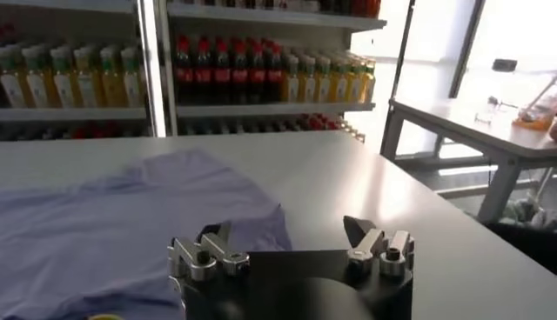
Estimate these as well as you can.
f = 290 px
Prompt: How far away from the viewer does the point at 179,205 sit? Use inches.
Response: 16.0 inches

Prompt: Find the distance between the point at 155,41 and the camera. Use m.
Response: 0.911 meters

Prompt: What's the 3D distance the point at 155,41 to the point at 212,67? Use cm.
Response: 24.5 centimeters

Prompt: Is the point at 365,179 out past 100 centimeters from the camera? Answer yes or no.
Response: no

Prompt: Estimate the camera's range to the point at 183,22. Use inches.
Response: 50.4 inches

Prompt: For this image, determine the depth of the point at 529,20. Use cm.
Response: 207.8 centimeters

